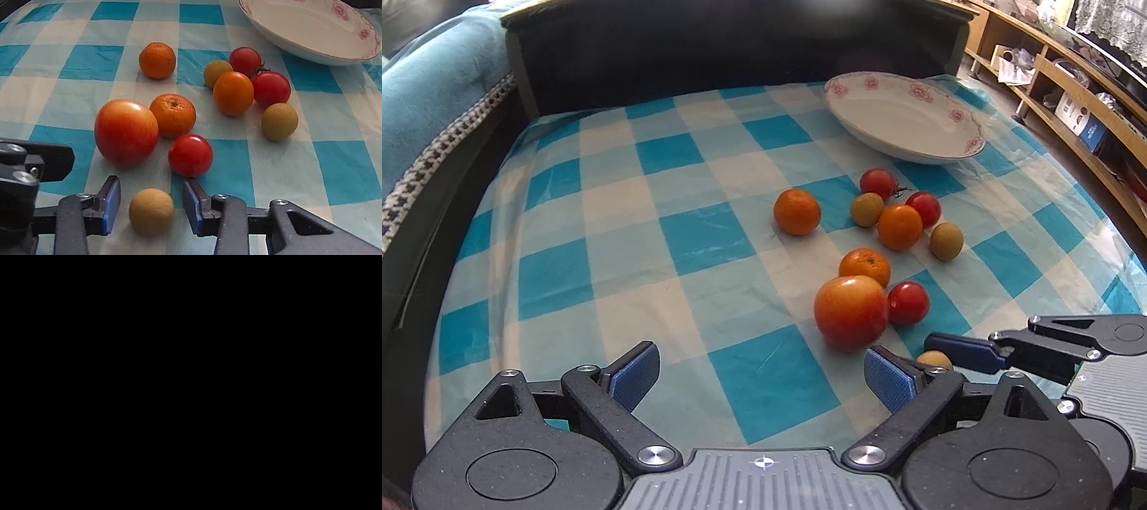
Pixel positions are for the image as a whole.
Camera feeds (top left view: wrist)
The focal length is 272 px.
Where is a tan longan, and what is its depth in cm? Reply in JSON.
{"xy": [151, 211], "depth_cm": 12.5}
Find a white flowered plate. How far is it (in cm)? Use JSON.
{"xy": [308, 23], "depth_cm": 27.7}
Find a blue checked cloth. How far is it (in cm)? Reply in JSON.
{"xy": [83, 56], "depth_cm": 25.6}
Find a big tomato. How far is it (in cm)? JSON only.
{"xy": [126, 132], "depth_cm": 15.2}
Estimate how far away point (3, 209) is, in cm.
6.2
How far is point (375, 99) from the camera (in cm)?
19.8
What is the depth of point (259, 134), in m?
0.188
